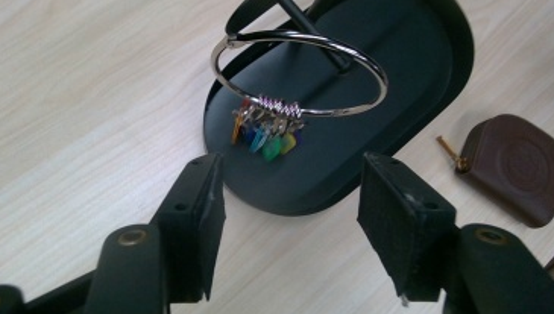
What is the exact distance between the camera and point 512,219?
1.166ft

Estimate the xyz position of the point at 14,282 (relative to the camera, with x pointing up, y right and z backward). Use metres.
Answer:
(-0.098, -0.204, -0.244)

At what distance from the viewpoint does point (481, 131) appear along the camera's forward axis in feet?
1.098

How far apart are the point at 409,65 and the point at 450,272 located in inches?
12.39

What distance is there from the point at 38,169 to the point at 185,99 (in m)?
0.133

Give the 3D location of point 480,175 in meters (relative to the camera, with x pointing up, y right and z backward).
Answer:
(-0.018, 0.195, -0.325)

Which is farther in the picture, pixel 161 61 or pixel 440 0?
pixel 440 0

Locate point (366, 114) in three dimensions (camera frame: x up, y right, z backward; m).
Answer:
(0.042, 0.088, -0.330)

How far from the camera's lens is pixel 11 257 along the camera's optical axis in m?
0.246

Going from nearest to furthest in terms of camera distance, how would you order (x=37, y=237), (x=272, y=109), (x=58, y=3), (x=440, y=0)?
(x=272, y=109)
(x=37, y=237)
(x=58, y=3)
(x=440, y=0)

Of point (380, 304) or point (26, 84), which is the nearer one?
point (26, 84)

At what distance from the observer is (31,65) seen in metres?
0.266

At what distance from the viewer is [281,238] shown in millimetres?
297

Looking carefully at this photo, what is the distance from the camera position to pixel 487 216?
1.145 feet

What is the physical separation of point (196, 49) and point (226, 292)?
219mm

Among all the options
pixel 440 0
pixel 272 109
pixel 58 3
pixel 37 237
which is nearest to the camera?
pixel 272 109

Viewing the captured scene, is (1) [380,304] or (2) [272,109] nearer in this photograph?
(2) [272,109]

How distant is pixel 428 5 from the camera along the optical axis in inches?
14.06

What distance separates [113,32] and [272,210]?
0.213 metres

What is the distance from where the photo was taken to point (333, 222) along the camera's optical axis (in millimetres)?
310

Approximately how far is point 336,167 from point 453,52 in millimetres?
183

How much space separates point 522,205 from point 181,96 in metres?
0.344

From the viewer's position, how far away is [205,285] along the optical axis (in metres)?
0.077
